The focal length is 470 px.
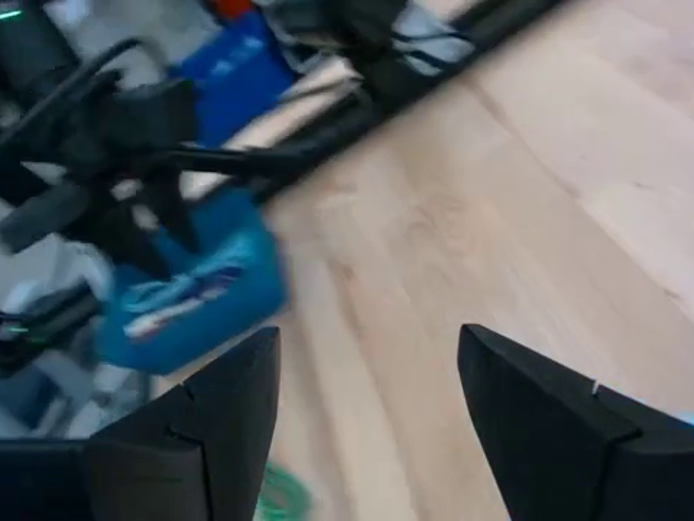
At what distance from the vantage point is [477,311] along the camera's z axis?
0.342m

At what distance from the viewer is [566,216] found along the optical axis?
1.143 feet

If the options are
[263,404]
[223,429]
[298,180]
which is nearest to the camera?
[223,429]

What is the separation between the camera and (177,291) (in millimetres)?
475

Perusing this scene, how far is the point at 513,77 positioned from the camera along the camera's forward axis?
0.451 m

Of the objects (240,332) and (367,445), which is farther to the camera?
(240,332)

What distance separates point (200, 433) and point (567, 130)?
406 mm

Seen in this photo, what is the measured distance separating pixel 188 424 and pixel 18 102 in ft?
1.057

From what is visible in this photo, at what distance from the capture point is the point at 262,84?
206.4 centimetres

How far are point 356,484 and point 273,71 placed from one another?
79.18 inches

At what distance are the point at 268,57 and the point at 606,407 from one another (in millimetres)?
2160

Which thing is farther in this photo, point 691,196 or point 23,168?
point 23,168

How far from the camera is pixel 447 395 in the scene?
0.320m

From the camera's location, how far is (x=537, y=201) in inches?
14.46

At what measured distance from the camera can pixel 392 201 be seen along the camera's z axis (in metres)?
0.444

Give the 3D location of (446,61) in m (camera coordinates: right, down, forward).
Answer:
(0.100, -0.203, 0.481)

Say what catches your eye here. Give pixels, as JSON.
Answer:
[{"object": "teal bin", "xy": [198, 295]}]

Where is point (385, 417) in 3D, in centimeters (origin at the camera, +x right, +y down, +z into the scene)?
(2.7, 11.2, 33.2)
